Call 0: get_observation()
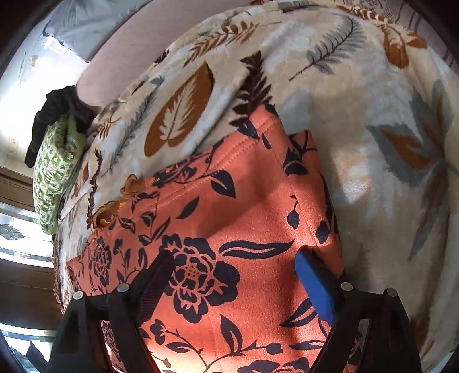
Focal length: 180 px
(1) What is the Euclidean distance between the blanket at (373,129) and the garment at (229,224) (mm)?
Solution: 141
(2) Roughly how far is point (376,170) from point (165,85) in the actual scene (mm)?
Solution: 352
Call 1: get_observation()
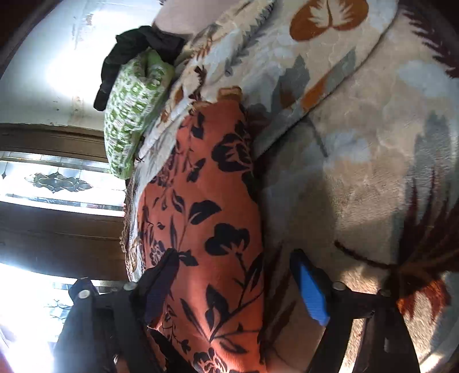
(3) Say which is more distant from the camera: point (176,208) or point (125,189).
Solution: point (125,189)
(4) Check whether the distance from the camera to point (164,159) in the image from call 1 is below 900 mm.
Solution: Yes
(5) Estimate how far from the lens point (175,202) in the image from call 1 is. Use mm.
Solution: 159
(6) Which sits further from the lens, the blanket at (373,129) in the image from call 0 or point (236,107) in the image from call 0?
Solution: point (236,107) in the image from call 0
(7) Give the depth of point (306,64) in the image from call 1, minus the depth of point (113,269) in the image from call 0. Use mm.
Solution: -57
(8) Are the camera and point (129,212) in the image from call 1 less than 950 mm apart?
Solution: Yes
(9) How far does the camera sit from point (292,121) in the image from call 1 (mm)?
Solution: 125
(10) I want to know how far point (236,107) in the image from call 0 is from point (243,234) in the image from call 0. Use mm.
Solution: 143
